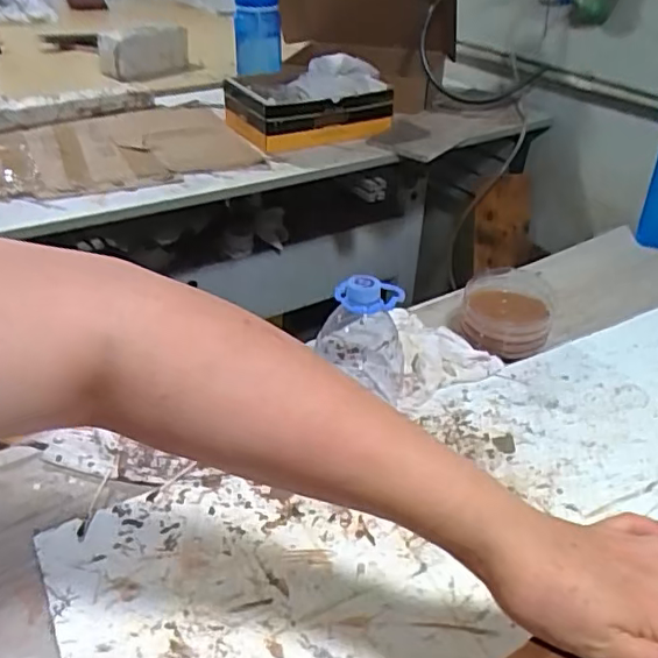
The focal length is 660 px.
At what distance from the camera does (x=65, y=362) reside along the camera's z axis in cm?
25.9

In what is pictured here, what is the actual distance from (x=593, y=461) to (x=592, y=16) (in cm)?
98.6

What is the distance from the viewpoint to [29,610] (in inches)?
18.74

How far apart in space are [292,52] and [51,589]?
1848 mm

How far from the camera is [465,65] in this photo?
5.751 feet

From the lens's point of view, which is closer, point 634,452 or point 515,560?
point 515,560

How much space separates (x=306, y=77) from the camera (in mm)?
1565

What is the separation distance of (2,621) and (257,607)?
0.180 metres

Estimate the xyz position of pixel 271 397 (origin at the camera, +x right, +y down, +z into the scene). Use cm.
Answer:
(-2.4, 3.0, 28.5)

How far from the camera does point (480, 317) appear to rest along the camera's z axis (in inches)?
29.15

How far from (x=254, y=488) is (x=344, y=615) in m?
0.138

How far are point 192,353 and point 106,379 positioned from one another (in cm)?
3.6

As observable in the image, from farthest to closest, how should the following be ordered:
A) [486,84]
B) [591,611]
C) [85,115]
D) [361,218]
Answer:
[361,218], [486,84], [85,115], [591,611]

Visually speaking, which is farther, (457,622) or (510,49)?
(510,49)

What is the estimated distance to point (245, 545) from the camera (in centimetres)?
52.4

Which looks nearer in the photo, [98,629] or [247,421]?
[247,421]

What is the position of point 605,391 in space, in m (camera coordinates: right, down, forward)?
(0.289, 0.066, 0.694)

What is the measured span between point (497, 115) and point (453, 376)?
1.052 metres

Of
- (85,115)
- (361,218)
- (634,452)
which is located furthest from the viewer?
(361,218)

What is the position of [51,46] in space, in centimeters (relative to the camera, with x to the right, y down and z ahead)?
(-92.2, -94.1, 222.7)

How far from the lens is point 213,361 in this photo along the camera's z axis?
0.275m

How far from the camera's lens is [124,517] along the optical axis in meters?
0.543

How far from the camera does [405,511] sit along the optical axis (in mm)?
309
